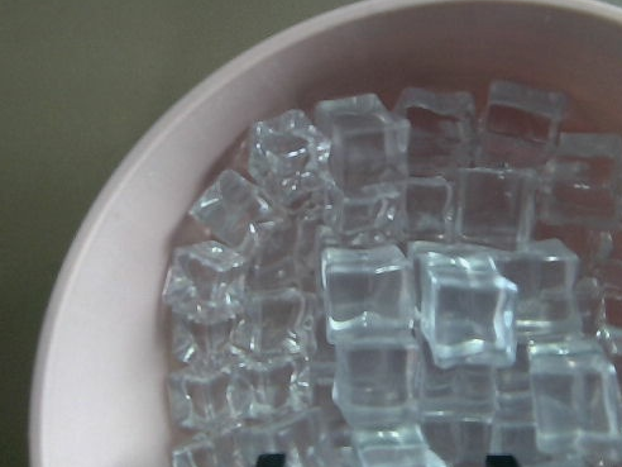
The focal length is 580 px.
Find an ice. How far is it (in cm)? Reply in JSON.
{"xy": [368, 295], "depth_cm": 16.7}
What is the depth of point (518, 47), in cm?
15.2
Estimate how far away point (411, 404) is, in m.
0.170
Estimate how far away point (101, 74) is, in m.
0.227
